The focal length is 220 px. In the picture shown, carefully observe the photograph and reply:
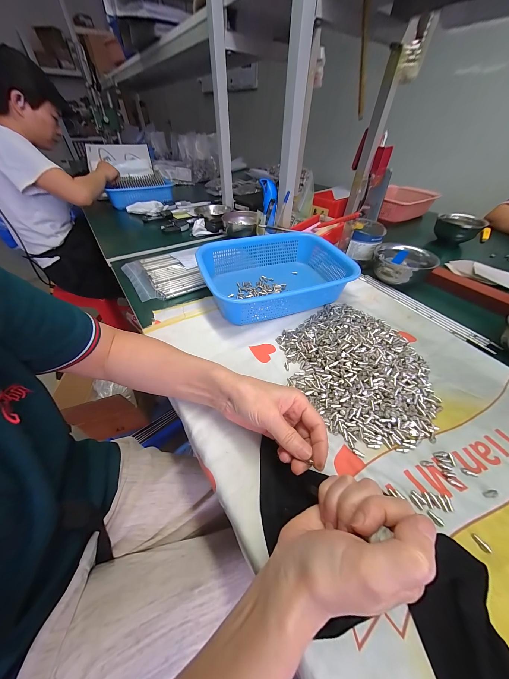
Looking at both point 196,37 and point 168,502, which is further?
point 196,37

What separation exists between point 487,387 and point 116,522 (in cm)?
59.2

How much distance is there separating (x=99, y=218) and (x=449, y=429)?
4.735 ft

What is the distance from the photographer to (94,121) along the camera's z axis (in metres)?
1.567

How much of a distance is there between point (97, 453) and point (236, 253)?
0.481 m

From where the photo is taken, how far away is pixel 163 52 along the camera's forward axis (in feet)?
2.680

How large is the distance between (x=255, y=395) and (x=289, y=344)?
0.161 meters

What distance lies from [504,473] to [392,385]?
0.427 feet

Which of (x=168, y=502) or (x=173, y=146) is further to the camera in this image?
(x=173, y=146)

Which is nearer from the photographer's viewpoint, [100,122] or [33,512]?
[33,512]

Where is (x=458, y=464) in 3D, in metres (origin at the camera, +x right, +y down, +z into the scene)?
(0.222, 0.136, 0.235)

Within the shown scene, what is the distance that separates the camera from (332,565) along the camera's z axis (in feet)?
0.404

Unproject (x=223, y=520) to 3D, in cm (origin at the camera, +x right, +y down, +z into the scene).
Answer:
(-5.8, 33.2, 39.4)

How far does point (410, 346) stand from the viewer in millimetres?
355

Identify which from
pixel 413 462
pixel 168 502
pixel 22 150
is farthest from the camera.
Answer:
pixel 22 150

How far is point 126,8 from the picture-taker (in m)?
0.732

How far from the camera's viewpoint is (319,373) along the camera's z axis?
0.312 m

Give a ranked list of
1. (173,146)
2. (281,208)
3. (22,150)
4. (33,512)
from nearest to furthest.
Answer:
(33,512)
(281,208)
(22,150)
(173,146)

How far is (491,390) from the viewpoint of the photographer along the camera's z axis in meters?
0.302

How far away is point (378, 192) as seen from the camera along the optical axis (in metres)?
0.712

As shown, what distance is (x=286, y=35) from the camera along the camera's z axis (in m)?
0.525

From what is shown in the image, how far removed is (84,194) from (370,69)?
907 millimetres

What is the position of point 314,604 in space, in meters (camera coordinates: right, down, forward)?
(0.035, 0.157, 0.127)
